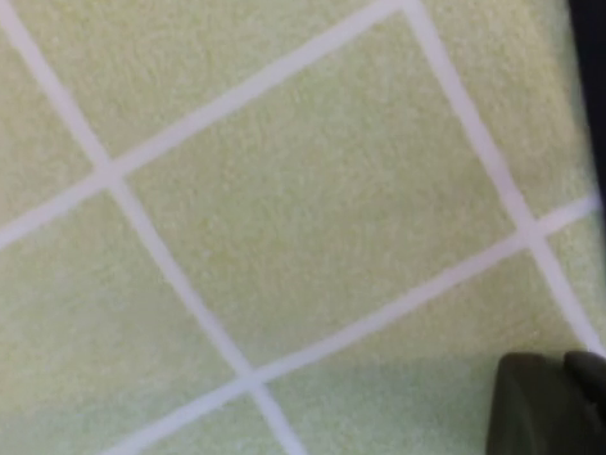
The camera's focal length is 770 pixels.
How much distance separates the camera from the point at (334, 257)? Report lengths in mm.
~127 mm
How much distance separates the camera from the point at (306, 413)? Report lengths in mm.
~134 mm
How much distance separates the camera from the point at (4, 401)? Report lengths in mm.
~133 mm
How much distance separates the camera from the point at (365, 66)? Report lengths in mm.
~119 mm
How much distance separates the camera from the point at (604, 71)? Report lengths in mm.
~119 mm
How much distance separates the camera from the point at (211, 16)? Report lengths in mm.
~117 mm
